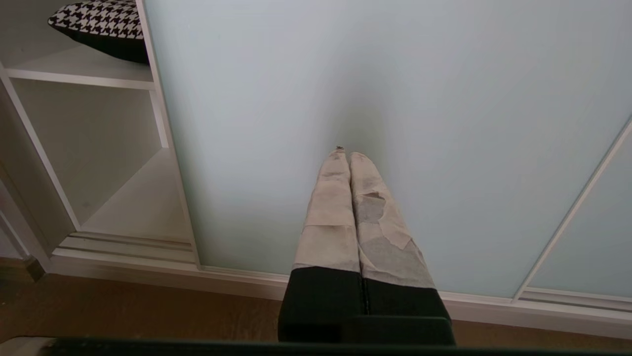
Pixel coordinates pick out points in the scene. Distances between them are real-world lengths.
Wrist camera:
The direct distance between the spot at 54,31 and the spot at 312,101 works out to 68 centimetres.
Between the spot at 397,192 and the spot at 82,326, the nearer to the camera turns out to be the spot at 397,192.
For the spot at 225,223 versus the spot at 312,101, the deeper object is the spot at 225,223.
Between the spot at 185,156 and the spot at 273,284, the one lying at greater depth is the spot at 273,284.
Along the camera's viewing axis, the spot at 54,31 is 75 centimetres out.
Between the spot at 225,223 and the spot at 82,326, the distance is 45 centimetres.
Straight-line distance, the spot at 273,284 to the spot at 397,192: 43 centimetres.
